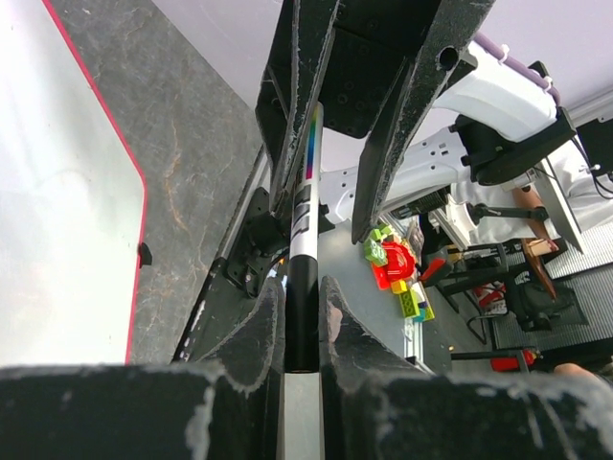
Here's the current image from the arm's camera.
Q1. Would you say the point at (476, 336) is behind the point at (129, 75), depth-wise, from the camera's view? Return a boolean.
A1. true

Q2. By how much does the camera's distance to the point at (401, 327) exceed its distance to the point at (396, 29)? (Unit: centimetres)
A2. 77.1

Q3. How big is the depth gap between the point at (426, 327) and the point at (167, 160)? (Unit: centimetres)
A3. 50.9

